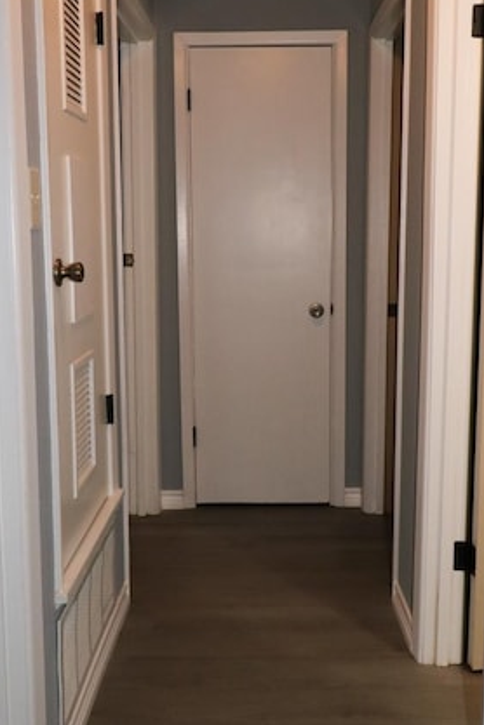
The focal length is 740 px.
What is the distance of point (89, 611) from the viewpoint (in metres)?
2.09

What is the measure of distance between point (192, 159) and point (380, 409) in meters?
1.36

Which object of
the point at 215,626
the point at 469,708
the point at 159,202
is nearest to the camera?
the point at 469,708

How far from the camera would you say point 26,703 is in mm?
1552

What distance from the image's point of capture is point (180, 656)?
90.8 inches

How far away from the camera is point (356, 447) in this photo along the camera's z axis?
3406 millimetres

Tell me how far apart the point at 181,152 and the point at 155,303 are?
663 millimetres

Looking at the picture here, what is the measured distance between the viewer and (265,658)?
2.29m

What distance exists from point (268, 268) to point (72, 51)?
1.58 meters

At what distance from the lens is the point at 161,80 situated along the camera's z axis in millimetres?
3117

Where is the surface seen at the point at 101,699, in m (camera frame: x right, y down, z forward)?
(-0.38, 0.90, 2.11)

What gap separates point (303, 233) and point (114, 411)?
1.33 metres

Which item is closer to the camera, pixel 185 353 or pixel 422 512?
pixel 422 512

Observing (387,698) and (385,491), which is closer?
(387,698)

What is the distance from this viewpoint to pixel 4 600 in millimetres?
1504

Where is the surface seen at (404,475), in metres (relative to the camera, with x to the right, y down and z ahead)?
(0.52, 0.35, 2.41)

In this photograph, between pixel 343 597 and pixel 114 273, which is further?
pixel 343 597

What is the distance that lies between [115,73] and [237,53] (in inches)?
38.2

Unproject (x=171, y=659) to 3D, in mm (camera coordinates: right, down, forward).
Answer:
(-206, 870, 2290)

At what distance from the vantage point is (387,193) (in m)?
3.02

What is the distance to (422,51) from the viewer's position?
205 cm

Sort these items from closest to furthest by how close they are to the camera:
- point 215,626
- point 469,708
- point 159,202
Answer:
point 469,708, point 215,626, point 159,202

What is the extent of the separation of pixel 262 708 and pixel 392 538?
120cm
